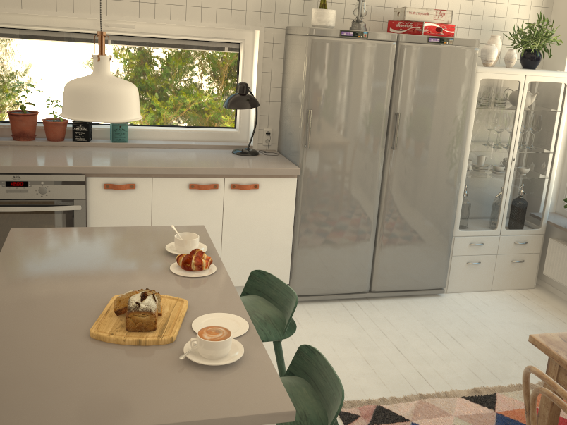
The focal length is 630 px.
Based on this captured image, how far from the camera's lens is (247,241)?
12.6 ft

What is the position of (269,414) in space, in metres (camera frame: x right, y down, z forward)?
(-0.03, 0.46, 1.45)

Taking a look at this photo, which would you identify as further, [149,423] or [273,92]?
[273,92]

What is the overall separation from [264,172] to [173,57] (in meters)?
1.08

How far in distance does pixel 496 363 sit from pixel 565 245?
128 centimetres

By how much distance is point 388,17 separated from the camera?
4256 mm

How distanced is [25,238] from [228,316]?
1.03 m

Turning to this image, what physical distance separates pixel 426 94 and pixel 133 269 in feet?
7.93

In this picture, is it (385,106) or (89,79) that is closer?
(89,79)

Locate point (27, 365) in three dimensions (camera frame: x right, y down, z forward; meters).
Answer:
(-0.64, 0.38, 1.57)

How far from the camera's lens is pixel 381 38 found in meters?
3.76

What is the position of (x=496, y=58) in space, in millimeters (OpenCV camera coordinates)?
(1427, -1034, 4154)

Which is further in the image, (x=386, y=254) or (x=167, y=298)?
(x=386, y=254)

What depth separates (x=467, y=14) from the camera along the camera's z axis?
4408 mm

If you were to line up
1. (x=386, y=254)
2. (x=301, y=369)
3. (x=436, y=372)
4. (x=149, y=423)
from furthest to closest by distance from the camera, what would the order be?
1. (x=386, y=254)
2. (x=436, y=372)
3. (x=301, y=369)
4. (x=149, y=423)

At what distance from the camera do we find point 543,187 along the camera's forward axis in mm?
4448

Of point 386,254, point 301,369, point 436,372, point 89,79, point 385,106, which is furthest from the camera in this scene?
point 386,254

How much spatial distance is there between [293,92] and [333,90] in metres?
0.31

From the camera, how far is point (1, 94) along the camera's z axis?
12.4 ft

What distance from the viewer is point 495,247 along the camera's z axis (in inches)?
176

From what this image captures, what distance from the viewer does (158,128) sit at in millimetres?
4206

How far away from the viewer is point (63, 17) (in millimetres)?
3841

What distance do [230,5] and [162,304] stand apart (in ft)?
8.48
